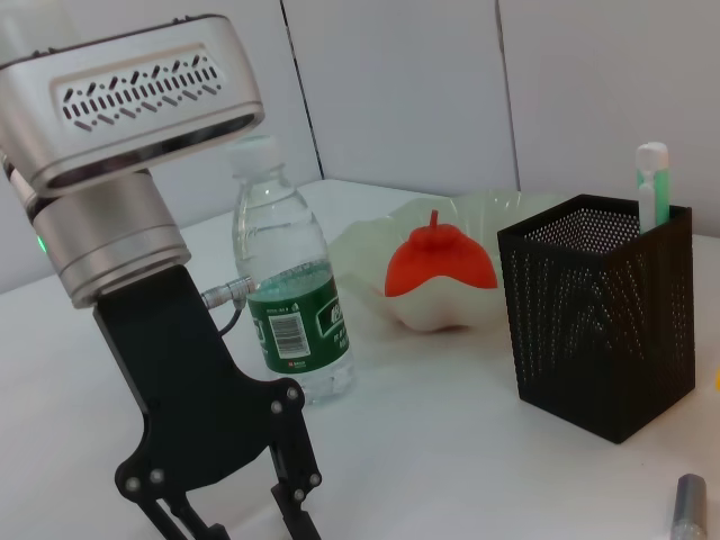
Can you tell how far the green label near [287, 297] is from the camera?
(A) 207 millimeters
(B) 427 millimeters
(B)
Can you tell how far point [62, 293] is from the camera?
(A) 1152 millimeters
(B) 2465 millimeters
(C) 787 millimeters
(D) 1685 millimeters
(C)
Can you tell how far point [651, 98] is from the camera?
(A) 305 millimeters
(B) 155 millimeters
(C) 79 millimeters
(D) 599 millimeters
(D)
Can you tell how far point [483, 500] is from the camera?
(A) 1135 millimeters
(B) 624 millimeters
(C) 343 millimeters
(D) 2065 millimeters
(C)
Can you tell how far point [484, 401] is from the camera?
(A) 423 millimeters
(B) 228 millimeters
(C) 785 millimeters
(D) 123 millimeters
(A)
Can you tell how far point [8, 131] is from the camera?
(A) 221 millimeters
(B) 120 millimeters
(A)
